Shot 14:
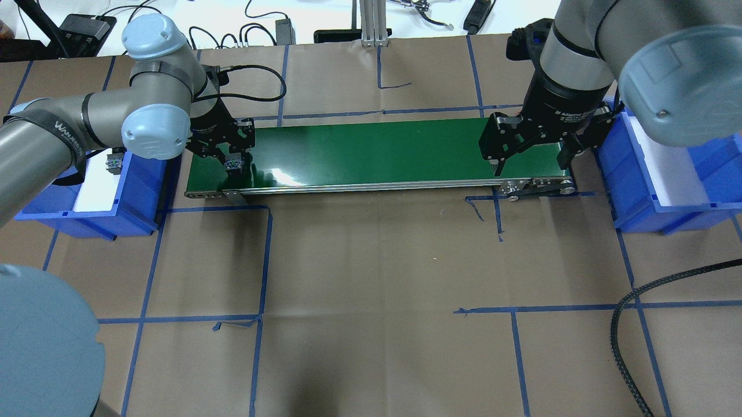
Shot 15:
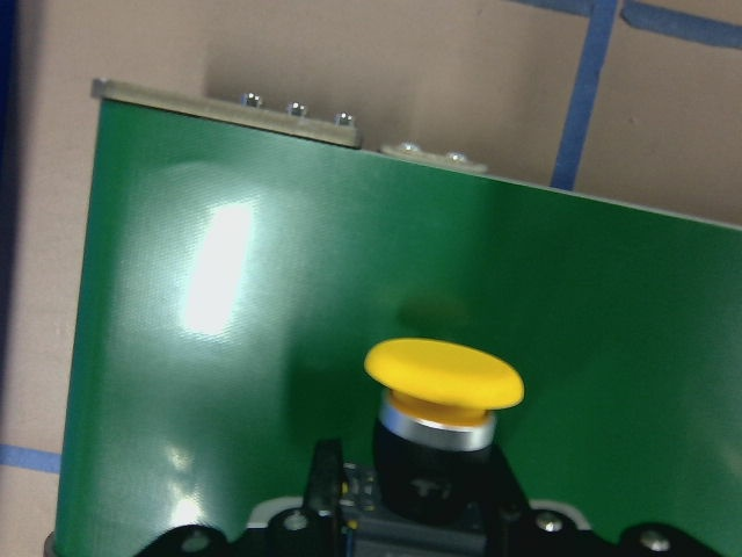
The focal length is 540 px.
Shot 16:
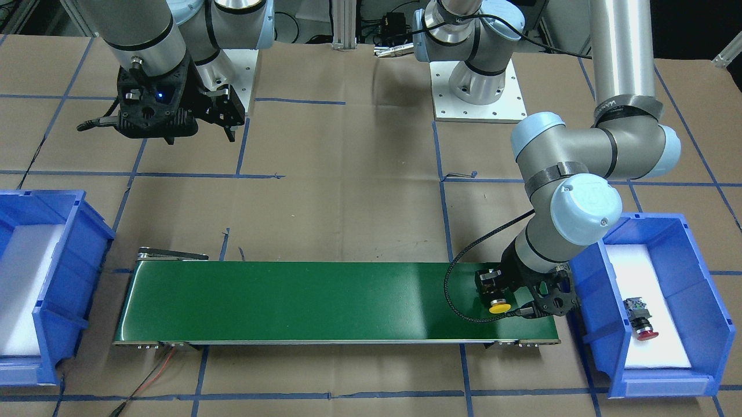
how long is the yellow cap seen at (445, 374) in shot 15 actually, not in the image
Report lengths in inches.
1.6

